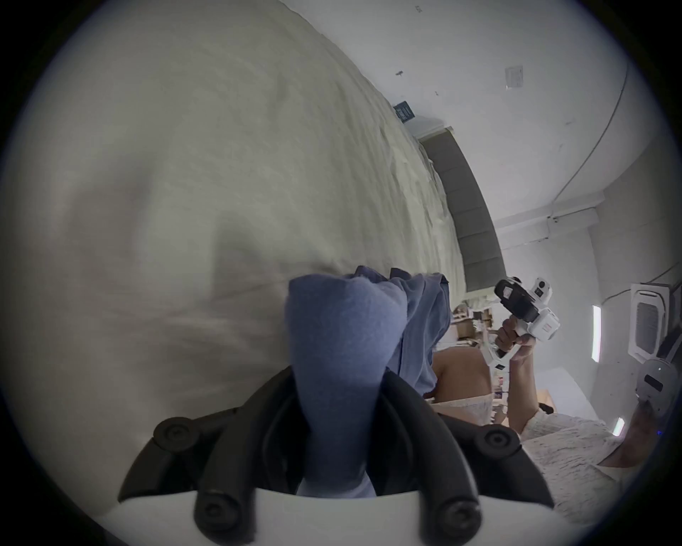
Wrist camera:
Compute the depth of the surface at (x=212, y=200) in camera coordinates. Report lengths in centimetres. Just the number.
8

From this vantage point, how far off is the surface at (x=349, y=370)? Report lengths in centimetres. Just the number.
7

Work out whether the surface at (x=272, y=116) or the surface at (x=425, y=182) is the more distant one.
surface at (x=425, y=182)

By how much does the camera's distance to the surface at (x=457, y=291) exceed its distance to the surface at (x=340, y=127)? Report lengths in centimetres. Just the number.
64

